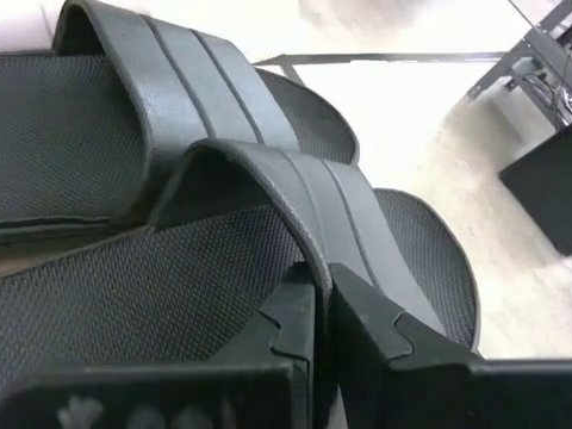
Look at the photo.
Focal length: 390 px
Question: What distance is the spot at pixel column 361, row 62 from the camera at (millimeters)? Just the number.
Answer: 2280

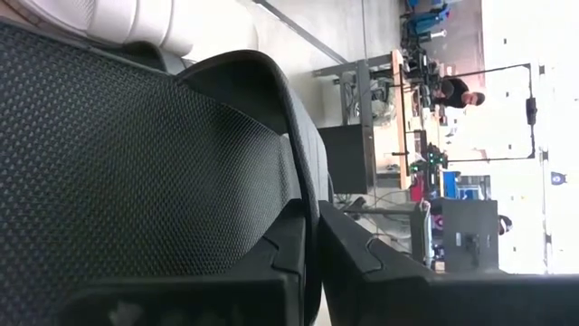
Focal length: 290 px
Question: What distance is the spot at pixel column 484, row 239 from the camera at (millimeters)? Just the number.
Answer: 2486

